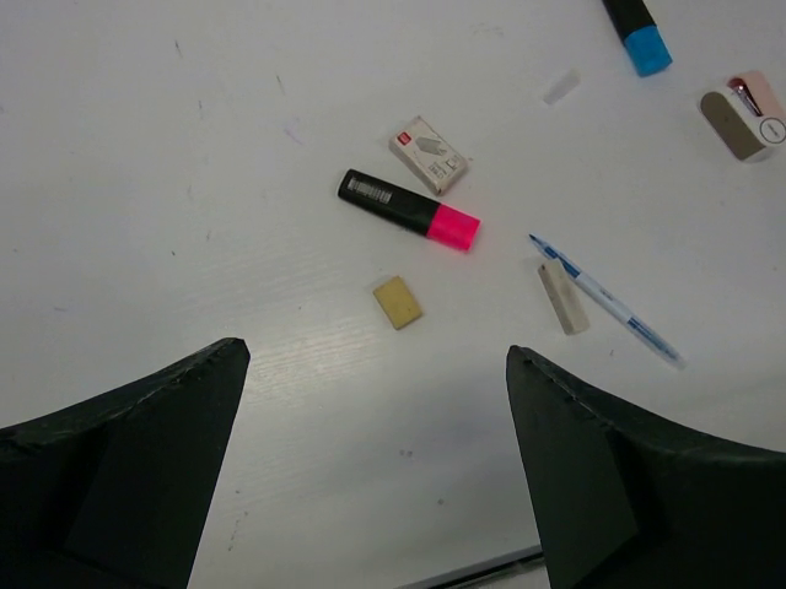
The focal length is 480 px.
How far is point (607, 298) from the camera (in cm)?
35.1
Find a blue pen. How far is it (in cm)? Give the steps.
Location: (585, 282)
Edges: (529, 235), (683, 365)
Apparent span = √((683 - 529)² + (365 - 235)²) = 202 px
Physical span ≈ 14.6 cm
Distance = focal length · physical span / apparent span = 480 · 14.6 / 202 = 34.7 cm
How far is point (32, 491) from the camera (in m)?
0.06
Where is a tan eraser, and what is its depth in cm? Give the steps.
Location: (399, 306)
Edges: (385, 282), (410, 322)
Apparent span = √((410 - 385)² + (322 - 282)²) = 47 px
Physical span ≈ 3.3 cm
Distance = focal length · physical span / apparent span = 480 · 3.3 / 47 = 33.7 cm
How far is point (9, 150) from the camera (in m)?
0.36
